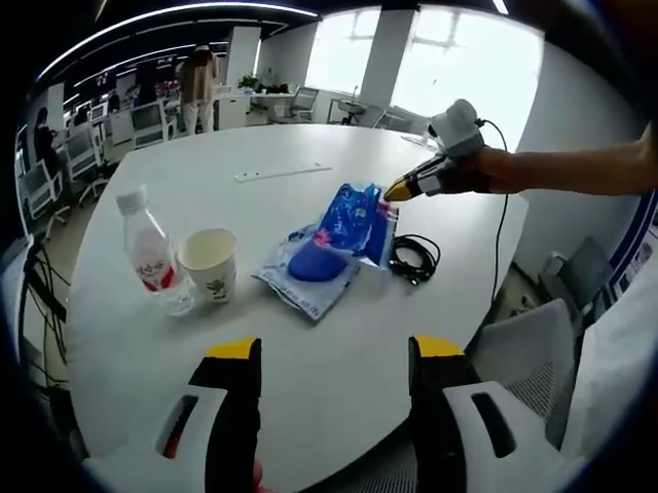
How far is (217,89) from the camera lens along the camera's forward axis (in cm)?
291.2

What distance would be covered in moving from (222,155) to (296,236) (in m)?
0.473

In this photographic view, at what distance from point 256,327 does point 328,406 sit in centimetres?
12.8

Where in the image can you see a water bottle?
(153, 256)

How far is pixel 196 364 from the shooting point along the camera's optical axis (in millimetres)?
184

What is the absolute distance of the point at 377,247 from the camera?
0.295 meters

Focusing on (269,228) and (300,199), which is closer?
(269,228)

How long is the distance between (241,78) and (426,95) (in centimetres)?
286.7

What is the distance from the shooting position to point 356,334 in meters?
0.261

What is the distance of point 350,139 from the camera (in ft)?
3.186

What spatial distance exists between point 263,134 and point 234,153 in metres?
0.285

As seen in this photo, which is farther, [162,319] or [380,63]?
[380,63]

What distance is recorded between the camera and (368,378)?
219 mm

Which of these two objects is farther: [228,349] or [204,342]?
[204,342]

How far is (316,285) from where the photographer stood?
0.304m

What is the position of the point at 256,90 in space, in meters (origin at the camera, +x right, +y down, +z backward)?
(-1.269, -2.479, -2.679)

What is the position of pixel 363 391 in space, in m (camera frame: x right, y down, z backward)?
(0.032, 0.168, -0.205)

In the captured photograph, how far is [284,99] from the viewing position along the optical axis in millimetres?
2851
